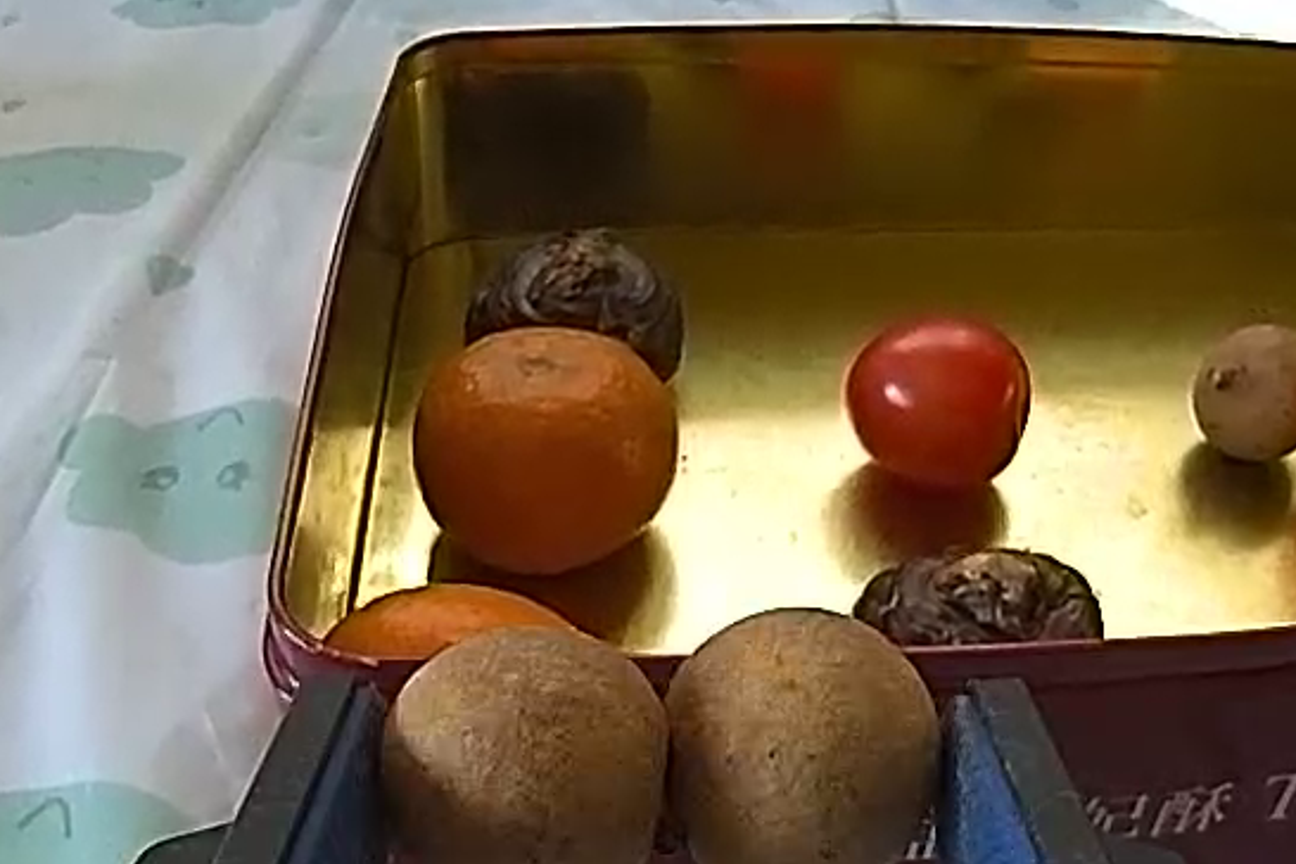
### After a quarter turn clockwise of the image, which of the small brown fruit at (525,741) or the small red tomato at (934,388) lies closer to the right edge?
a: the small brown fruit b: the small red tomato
b

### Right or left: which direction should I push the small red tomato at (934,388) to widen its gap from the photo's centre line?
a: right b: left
a

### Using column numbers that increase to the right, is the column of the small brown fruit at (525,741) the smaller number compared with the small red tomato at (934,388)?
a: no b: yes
b

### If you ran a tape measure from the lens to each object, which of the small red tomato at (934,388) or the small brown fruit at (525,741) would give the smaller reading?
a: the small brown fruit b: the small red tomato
a

